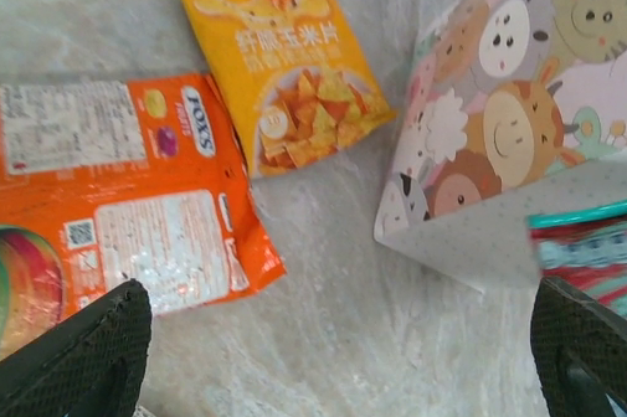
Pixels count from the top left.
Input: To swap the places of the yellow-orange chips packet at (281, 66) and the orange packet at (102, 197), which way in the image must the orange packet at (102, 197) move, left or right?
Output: Right
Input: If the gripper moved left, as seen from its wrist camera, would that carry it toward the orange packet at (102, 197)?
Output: Yes
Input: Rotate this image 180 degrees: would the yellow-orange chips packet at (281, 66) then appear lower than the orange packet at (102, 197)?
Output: Yes
